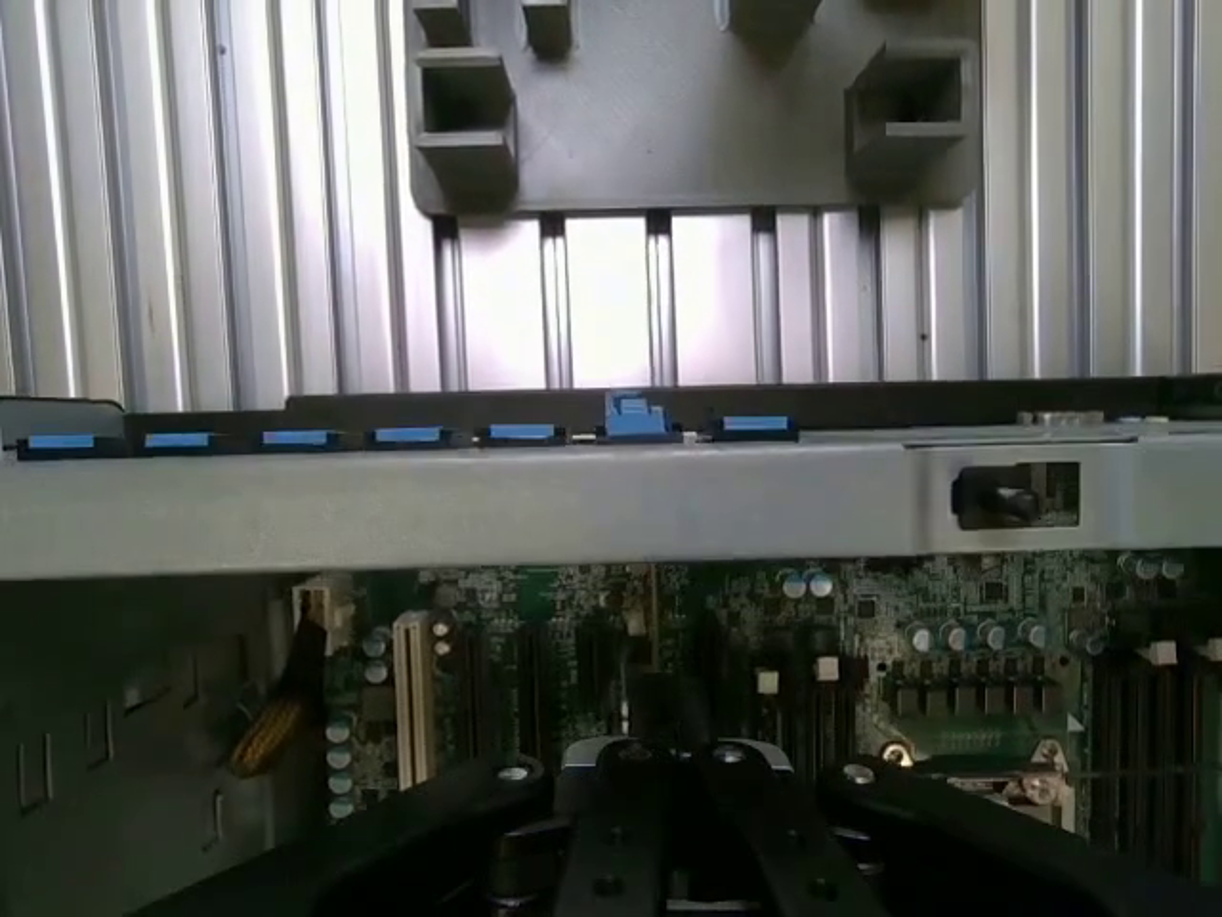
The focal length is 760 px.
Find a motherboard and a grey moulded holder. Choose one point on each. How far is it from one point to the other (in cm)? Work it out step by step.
Motherboard: at (1045, 682), depth ≈ 26.6 cm
Grey moulded holder: at (587, 106), depth ≈ 26.9 cm
Gap across the image ≈ 26.3 cm
Depth gap = 26.9 − 26.6 = 0.3 cm
Total distance = √(gap across the image² + depth gap²) = √(26.3² + 0.3²) = 26.3 cm
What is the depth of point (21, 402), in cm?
22.2
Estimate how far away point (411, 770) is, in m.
0.253
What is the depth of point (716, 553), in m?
0.111
